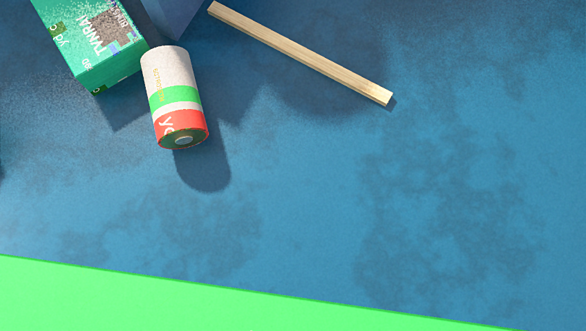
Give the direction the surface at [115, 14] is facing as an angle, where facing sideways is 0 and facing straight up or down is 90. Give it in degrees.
90

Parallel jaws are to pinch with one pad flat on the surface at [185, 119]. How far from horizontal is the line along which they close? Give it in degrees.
68

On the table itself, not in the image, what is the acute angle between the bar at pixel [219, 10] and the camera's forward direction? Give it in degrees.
54

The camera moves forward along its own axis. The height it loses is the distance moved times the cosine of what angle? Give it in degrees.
16

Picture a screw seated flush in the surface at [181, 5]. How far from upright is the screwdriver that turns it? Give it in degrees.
90

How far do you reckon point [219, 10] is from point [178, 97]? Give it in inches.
3

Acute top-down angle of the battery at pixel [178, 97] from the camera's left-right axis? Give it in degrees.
74

